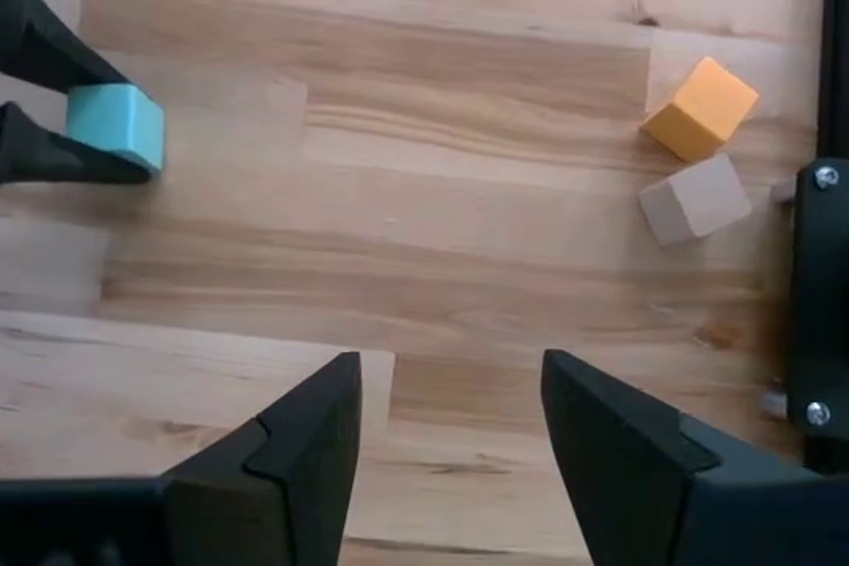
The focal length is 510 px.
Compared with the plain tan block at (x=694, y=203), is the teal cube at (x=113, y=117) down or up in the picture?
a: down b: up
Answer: b
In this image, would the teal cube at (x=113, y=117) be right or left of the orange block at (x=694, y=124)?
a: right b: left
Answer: b
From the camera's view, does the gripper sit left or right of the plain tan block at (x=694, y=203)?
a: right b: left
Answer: b
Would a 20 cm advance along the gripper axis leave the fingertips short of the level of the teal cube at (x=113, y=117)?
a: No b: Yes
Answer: a
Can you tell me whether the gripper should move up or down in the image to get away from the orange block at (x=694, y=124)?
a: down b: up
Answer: a
